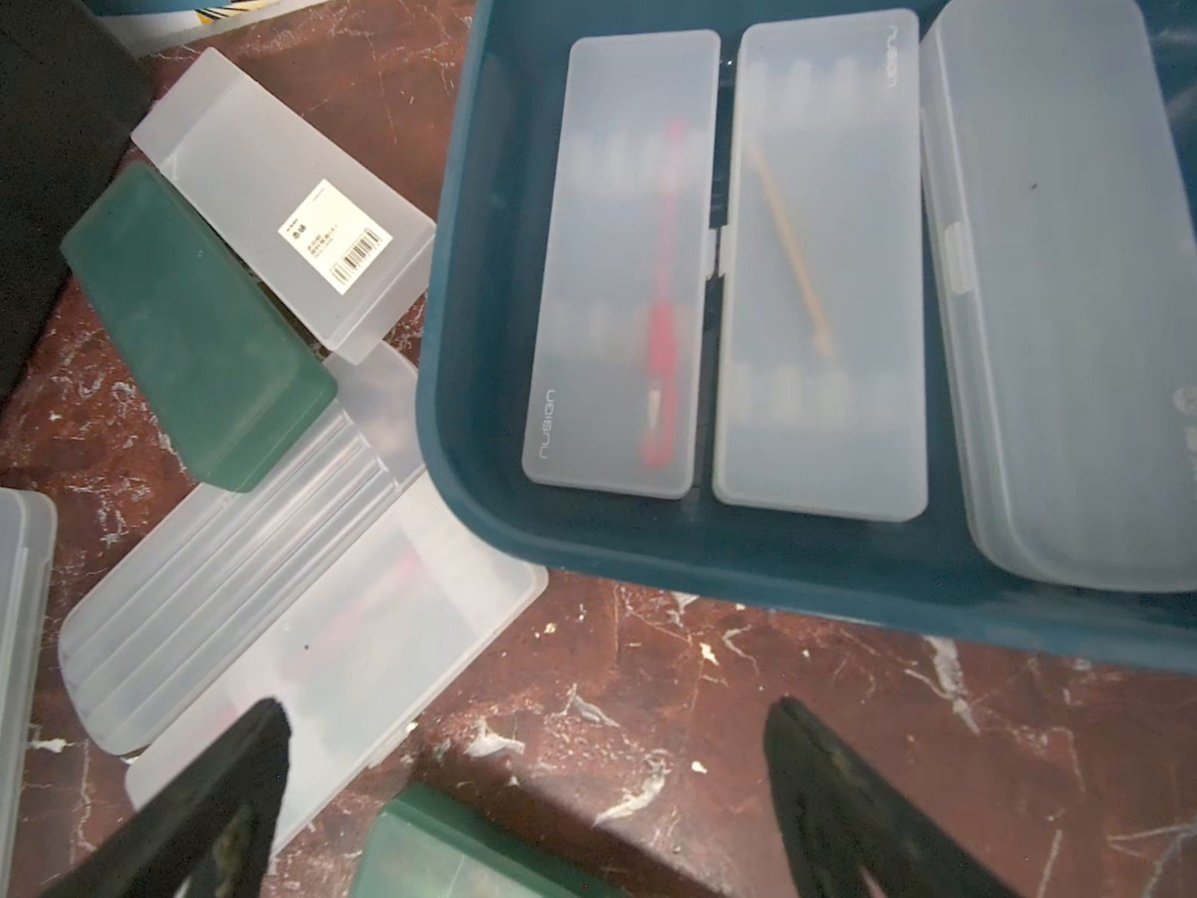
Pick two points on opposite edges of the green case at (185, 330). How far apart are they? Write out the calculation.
Actual size: about 7.5 cm
Edge pixels: (132, 372), (253, 277)
Apparent size = sqrt((253 - 132)^2 + (372 - 277)^2) = 154 px
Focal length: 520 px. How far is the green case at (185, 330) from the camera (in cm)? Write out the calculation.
Distance from the camera = focal length * actual size / apparent size = 520 * 7.5 / 154 = 25.3 cm
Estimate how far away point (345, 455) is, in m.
0.25
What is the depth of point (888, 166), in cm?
20.6
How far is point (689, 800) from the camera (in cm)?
20.4
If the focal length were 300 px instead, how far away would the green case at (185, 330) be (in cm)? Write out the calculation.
Distance from the camera = focal length * actual size / apparent size = 300 * 7.5 / 154 = 14.6 cm
